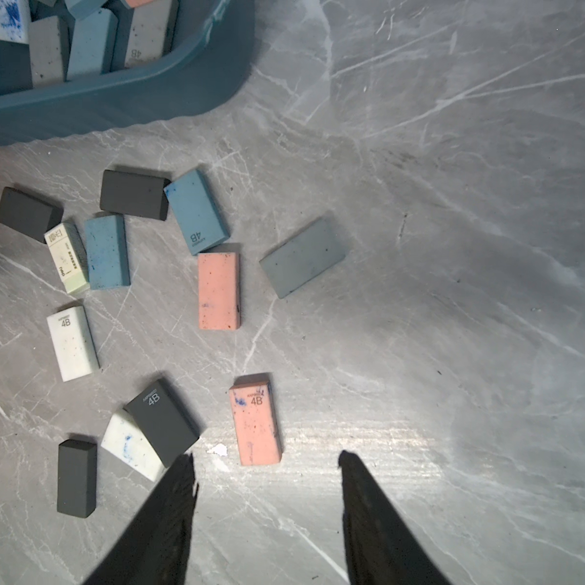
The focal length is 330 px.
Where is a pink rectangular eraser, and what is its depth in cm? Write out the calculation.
Position in the image: (254, 420)
Opposite edges: (235, 424), (276, 417)
Size in pixels = √((276 - 235)² + (424 - 417)²) = 42 px
Real size ≈ 2.6 cm
Distance = focal length · real size / size in pixels = 330 · 2.6 / 42 = 20.4 cm
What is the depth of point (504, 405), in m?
0.177
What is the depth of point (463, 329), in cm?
18.0
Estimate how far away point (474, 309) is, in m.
0.179
